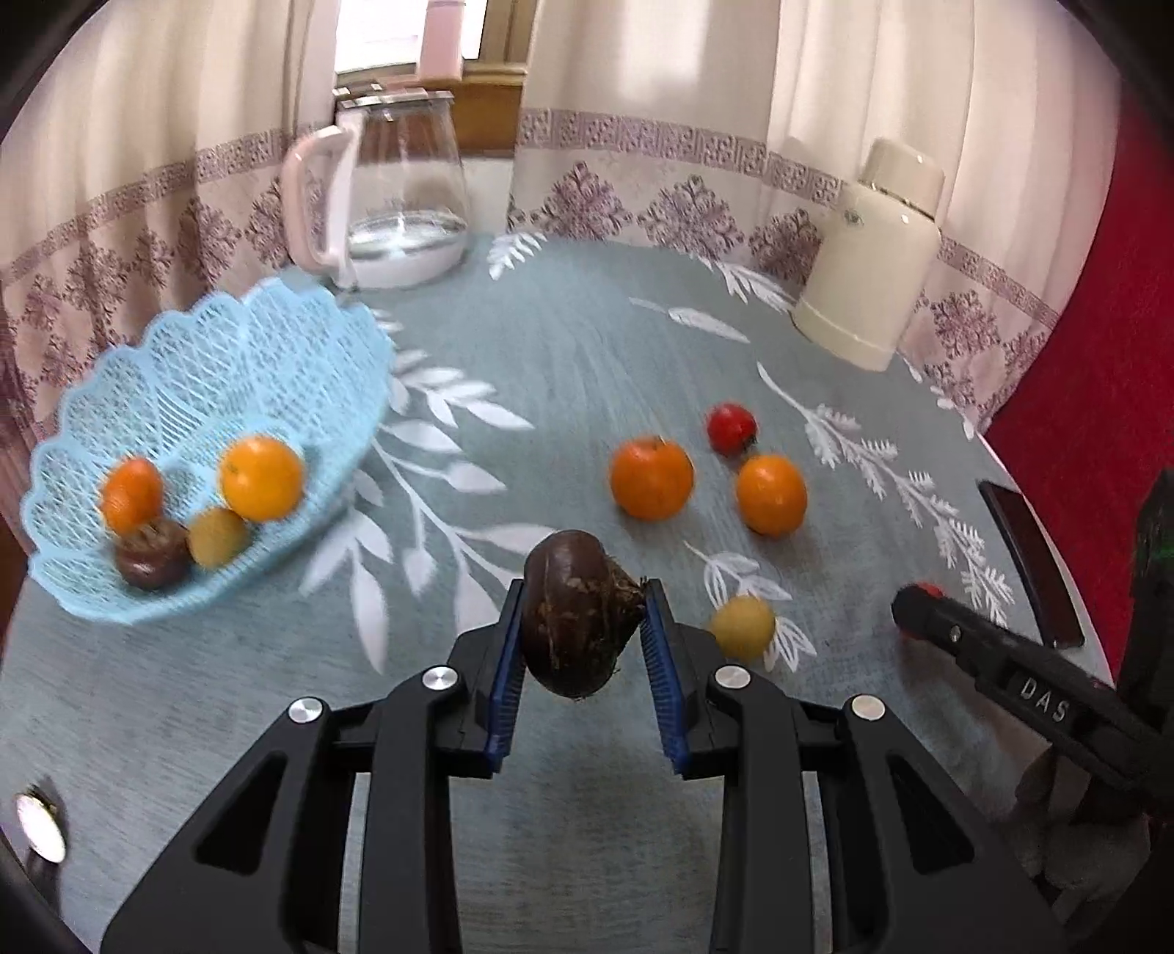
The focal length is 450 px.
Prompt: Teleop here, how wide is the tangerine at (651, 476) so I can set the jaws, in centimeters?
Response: I'd estimate 3.9 centimeters.

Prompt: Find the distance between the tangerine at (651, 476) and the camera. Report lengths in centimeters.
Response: That's 19.4 centimeters.

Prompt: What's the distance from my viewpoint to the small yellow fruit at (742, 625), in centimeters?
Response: I'd estimate 15.4 centimeters.

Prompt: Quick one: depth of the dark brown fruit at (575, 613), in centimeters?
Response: Roughly 9.7 centimeters.

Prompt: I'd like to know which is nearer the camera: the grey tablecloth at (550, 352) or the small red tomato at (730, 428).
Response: The small red tomato, by the look of it.

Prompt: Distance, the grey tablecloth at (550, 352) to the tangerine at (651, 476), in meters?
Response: ~0.147 meters

